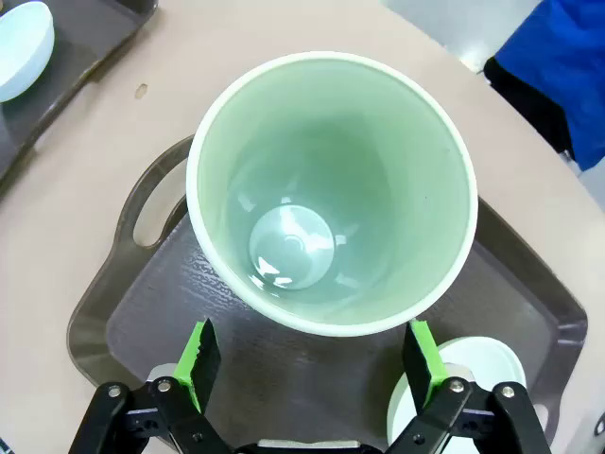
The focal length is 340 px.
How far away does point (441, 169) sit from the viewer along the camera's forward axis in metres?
0.11

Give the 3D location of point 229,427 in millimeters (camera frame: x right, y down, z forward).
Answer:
(-56, 146, 226)

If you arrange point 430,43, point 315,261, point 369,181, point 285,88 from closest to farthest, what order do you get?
point 285,88, point 369,181, point 315,261, point 430,43

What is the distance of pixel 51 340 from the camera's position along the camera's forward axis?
220 mm

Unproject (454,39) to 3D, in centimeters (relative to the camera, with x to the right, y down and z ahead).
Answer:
(75.8, -97.5, 142.3)

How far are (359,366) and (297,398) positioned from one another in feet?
0.17

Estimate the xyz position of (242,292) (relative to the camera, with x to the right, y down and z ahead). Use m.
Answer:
(-0.016, 0.015, 0.087)

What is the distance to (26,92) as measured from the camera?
0.24 meters

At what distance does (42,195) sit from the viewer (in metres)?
0.24

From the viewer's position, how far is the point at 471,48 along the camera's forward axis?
142.4 centimetres

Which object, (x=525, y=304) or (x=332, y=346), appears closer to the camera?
(x=332, y=346)

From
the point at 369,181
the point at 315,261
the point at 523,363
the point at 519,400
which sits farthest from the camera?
the point at 523,363

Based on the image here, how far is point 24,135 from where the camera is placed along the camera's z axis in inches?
9.35

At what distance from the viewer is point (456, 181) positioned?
106mm

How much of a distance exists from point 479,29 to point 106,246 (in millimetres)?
1975

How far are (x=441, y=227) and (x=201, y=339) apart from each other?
9.5cm

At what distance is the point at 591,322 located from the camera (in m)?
0.29

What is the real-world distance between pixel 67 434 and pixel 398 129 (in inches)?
12.95

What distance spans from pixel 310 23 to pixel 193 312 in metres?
0.28

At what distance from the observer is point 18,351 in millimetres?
212

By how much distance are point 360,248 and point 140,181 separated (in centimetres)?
14.9

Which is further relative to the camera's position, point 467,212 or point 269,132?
point 269,132

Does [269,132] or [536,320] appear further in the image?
[536,320]
